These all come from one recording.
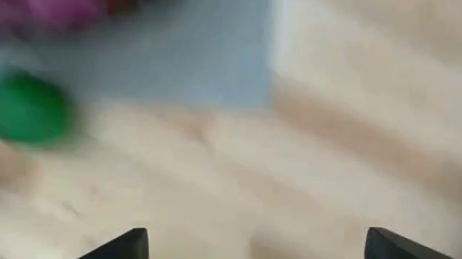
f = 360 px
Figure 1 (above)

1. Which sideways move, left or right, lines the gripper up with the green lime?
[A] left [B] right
A
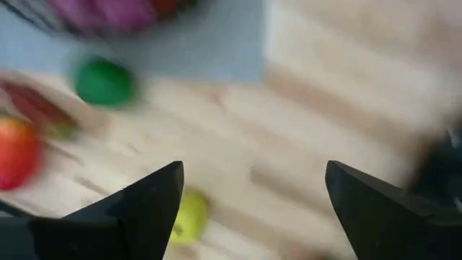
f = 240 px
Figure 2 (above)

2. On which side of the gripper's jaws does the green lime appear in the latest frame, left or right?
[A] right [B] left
B
